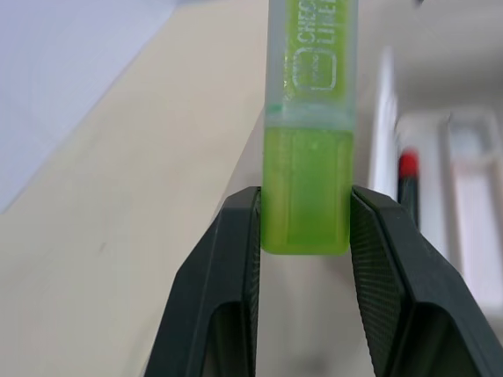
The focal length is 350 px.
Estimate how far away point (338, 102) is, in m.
0.09
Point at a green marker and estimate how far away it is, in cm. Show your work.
Location: (309, 111)
Endpoints: (265, 106), (355, 109)
Span in pixels = sqrt((355 - 265)^2 + (109 - 106)^2) = 90 px
True span ≈ 2.4 cm
Distance = focal length * true span / span in pixels = 350 * 2.4 / 90 = 9.3 cm
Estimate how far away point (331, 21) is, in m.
0.09
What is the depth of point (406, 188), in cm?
29.6
